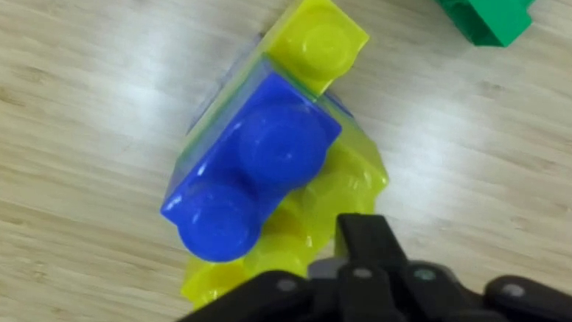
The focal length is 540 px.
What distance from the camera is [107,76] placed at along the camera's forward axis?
0.294 meters

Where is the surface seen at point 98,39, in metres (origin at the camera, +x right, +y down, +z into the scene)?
(-0.100, -0.064, 0.287)

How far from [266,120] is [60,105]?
0.564 ft

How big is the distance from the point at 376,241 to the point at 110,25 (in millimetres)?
205

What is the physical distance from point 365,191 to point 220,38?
0.424 ft

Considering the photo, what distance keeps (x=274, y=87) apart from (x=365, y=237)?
6.3 centimetres

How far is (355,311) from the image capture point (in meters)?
0.104

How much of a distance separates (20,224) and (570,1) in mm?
336

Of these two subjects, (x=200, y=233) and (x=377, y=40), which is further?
(x=377, y=40)

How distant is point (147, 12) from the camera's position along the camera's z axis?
285 millimetres

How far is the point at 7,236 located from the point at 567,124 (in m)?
0.340

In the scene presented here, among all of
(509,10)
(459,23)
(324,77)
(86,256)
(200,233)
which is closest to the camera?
(200,233)

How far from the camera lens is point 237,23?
290 mm

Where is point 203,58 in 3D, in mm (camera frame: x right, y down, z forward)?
(-45, -55, 295)

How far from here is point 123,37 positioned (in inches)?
11.34

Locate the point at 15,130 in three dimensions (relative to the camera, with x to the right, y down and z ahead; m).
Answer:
(-0.152, -0.017, 0.300)

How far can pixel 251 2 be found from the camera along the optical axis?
28.7 cm

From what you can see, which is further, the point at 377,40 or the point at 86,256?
the point at 86,256

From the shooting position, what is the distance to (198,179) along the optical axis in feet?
0.606

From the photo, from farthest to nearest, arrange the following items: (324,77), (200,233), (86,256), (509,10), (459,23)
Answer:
(86,256)
(459,23)
(509,10)
(324,77)
(200,233)

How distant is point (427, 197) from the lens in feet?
1.094

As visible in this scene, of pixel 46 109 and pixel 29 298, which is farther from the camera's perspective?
pixel 29 298

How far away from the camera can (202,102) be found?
0.993 ft
